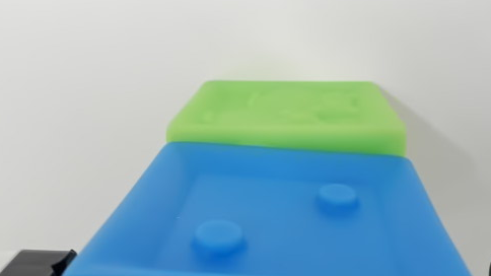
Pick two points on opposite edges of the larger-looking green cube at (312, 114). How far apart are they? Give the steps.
Physical size ≈ 5.3 cm
Edges: (185, 106), (400, 120)
Size in the image = √((400 − 185)² + (120 − 106)²) = 215 px
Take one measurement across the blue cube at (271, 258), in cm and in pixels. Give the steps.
Physical size ≈ 5.3 cm
Edges: (76, 258), (461, 258)
Size in the image = 461 − 76 = 385 px
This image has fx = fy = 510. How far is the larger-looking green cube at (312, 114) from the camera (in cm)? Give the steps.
Depth = focal length × physical size / size in the image = 510 × 5.3 / 215 = 12.6 cm
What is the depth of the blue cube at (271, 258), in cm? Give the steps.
Depth = focal length × physical size / size in the image = 510 × 5.3 / 385 = 7.0 cm
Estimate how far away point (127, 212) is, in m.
0.08
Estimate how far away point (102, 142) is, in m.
0.17
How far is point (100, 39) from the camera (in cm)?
15.6
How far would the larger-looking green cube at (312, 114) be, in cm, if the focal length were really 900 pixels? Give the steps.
Depth = focal length × physical size / size in the image = 900 × 5.3 / 215 = 22.2 cm
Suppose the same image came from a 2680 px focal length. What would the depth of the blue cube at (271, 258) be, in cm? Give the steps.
Depth = focal length × physical size / size in the image = 2680 × 5.3 / 385 = 36.9 cm
